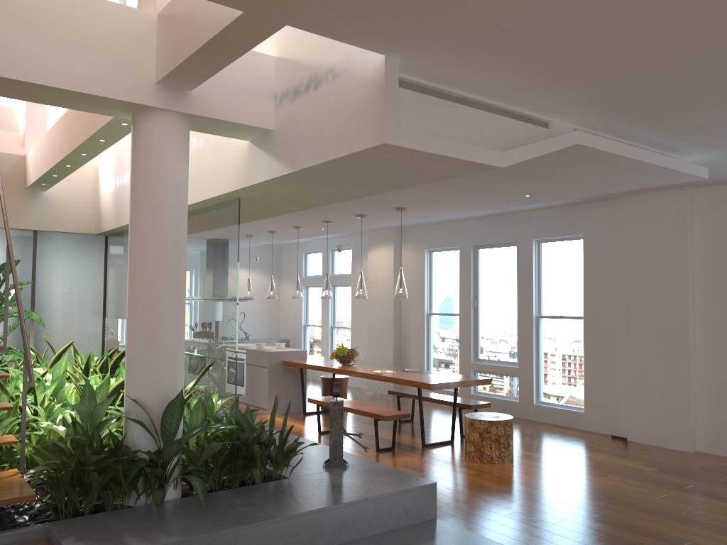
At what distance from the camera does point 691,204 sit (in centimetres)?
655

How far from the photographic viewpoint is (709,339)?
251 inches

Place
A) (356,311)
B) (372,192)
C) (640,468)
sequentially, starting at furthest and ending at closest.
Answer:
(356,311) → (640,468) → (372,192)

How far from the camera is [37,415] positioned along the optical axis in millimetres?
4379

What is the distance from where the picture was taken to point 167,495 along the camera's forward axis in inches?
139

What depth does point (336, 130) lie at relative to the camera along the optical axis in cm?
344

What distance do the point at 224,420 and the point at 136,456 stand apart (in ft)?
2.73

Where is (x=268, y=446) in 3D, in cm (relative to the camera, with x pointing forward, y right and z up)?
(383, -58, -106)

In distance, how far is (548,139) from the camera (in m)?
3.89

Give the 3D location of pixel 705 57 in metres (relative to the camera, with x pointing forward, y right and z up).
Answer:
(3.12, 1.69, 1.06)

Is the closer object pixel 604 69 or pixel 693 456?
pixel 604 69

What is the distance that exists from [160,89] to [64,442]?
207 centimetres

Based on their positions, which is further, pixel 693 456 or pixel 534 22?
pixel 693 456

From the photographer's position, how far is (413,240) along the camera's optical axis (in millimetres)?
10057

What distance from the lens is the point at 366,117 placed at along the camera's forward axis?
3.22 m

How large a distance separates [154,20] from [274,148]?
0.99 meters

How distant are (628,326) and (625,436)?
1245 millimetres

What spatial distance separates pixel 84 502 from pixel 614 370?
230 inches

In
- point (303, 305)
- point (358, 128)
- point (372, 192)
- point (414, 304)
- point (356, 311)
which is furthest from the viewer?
point (303, 305)

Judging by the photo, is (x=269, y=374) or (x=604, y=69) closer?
(x=604, y=69)

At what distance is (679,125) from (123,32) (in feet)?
11.7

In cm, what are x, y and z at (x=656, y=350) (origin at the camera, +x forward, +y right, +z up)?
(669, 311, -83)

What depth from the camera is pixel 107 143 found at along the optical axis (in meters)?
4.91
